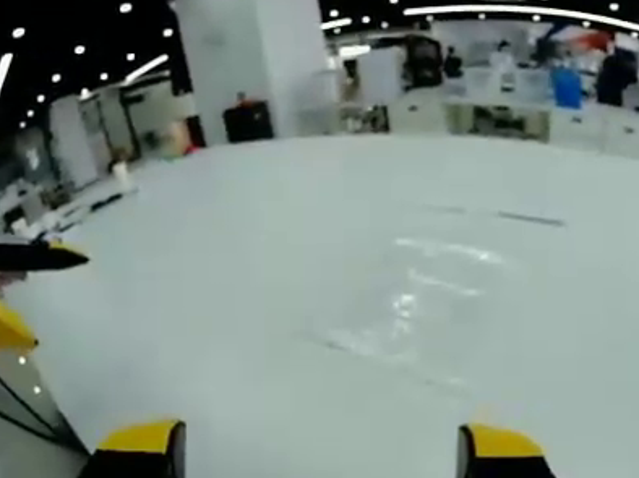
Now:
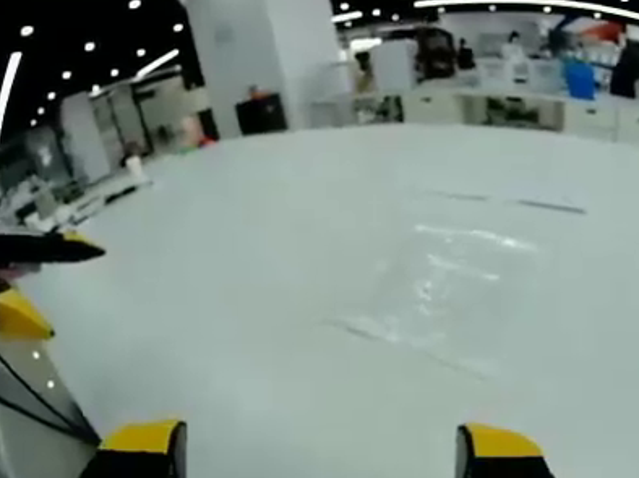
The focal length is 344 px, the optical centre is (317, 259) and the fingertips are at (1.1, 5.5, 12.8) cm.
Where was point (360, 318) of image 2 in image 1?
[339, 332]
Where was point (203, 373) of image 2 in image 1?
[186, 382]
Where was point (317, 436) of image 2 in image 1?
[296, 447]
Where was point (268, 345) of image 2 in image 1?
[249, 357]
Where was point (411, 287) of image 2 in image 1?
[390, 301]
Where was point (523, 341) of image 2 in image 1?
[501, 355]
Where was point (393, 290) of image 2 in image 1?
[373, 304]
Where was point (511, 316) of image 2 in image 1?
[490, 331]
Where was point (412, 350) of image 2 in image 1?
[389, 365]
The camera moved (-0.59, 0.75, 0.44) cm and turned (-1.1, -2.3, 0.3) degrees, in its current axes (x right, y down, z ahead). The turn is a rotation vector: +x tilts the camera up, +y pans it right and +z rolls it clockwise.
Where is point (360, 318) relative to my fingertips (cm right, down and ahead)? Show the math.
Same point in image 1: (339, 332)
Lens distortion: small
With the camera's turn undone = (339, 332) rotated by (1.1, 2.3, -0.3) degrees = (353, 325)
Shift in x = 353 - 360 = -7 px, too small to triangulate
Estimated depth ≈ 33.5 cm
Right of the camera = (x - centre x) * depth / focal length = (360 - 317) * 33.5 / 344 = 4.2 cm
Down from the camera = (y - centre y) * depth / focal length = (318 - 259) * 33.5 / 344 = 5.7 cm
From the fingertips = (right, down, depth) - fingertips = (4.2, 5.7, 33.5) - (1.1, 5.5, 12.8) = (3.1, 0.2, 20.7) cm
Is that point where the fingertips would close? no
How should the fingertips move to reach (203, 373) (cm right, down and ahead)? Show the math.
Same point in image 1: (186, 382)
Lens distortion: too large to triangulate
Estimated depth ≈ 30.5 cm
Right of the camera ≈ -11.0 cm
Down from the camera ≈ 11.0 cm
From the fingertips = (right, down, depth) - fingertips = (-11.0, 11.0, 30.5) - (1.1, 5.5, 12.8) = (-12.1, 5.5, 17.7) cm
Is that point where the fingertips would close? no
